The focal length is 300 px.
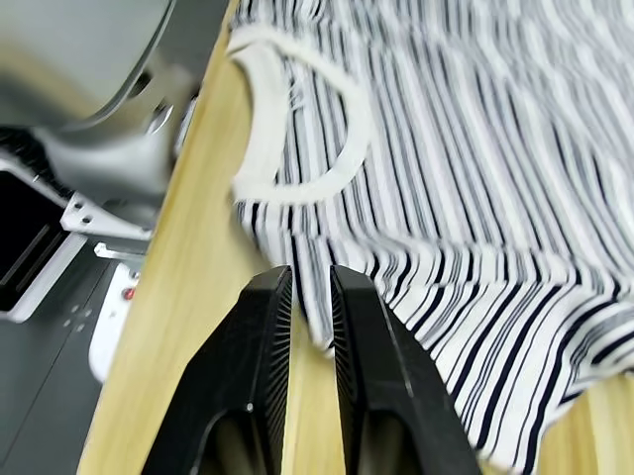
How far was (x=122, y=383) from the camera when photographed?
0.146 meters

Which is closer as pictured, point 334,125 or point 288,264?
point 288,264

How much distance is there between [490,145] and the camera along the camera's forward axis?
0.640 feet

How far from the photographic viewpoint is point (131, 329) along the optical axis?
155 millimetres

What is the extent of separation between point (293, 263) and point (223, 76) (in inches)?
6.05

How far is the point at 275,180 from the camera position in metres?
0.185

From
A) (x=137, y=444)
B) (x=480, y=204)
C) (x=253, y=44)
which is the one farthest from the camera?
(x=253, y=44)

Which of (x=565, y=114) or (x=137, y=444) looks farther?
(x=565, y=114)

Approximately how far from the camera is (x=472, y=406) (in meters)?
0.144

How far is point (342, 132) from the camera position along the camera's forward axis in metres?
0.199

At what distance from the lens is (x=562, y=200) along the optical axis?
0.180m

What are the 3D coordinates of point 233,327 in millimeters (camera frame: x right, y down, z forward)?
(-19, 16, 67)

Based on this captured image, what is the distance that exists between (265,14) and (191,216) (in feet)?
0.577

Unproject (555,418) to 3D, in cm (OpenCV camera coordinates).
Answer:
(11.3, 7.8, 14.2)

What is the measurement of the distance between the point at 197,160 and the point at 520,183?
0.201m

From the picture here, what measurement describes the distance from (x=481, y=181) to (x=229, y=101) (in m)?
0.175

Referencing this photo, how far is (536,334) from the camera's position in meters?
0.154

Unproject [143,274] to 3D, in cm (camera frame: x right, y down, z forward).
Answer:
(-9.5, 1.1, 16.5)

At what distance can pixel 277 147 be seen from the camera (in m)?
0.194

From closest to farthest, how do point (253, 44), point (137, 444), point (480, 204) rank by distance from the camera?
point (137, 444) → point (480, 204) → point (253, 44)

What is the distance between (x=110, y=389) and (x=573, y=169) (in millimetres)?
288

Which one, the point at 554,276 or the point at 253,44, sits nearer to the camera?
the point at 554,276

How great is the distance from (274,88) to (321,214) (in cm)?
10.5
